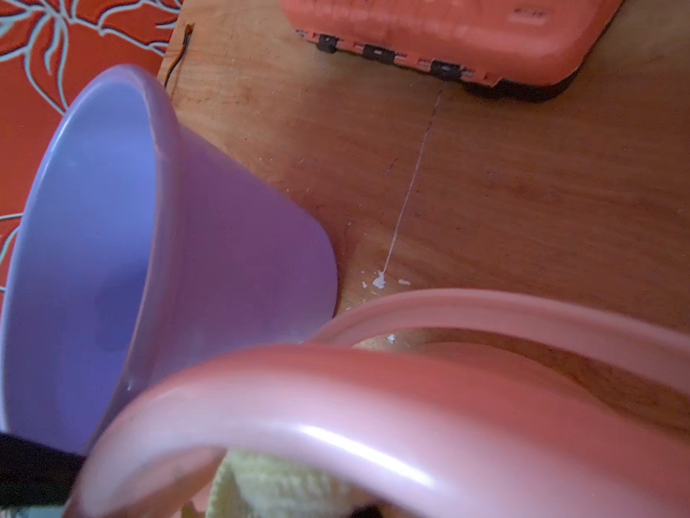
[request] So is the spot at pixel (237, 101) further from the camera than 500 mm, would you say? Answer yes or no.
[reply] No.
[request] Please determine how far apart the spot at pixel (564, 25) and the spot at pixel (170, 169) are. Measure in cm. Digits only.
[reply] 21
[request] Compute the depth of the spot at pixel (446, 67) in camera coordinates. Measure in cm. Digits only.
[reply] 22
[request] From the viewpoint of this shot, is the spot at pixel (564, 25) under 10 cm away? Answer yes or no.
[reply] No.
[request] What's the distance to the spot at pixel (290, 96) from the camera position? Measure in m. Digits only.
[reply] 0.34
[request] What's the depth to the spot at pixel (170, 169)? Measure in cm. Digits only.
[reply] 10
